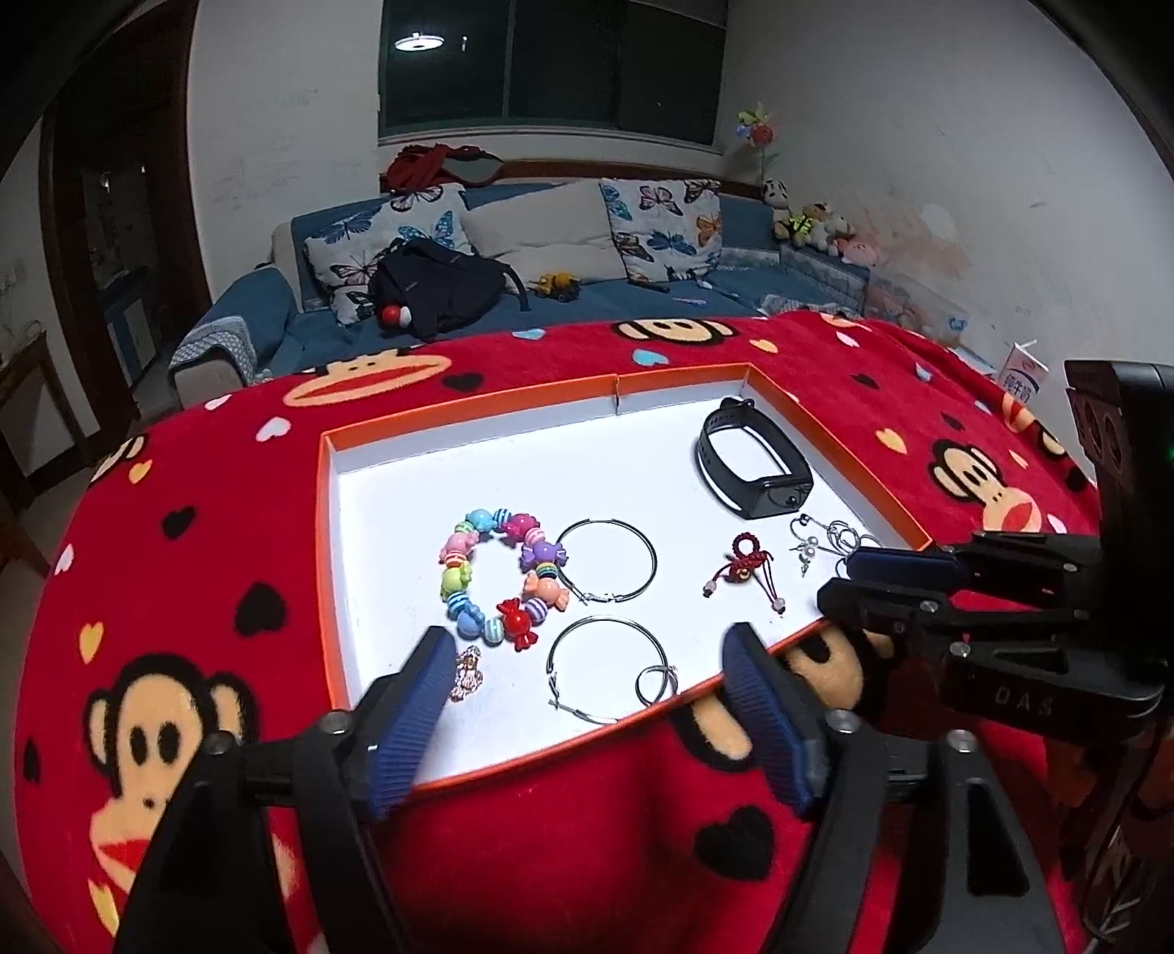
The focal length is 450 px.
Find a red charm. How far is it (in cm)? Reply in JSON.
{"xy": [515, 621], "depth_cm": 17.5}
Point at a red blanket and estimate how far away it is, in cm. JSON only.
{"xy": [682, 856], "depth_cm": 12.2}
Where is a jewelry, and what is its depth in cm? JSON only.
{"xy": [662, 667], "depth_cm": 17.7}
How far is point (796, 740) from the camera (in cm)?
7.0
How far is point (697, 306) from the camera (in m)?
1.411
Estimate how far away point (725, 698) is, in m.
0.168
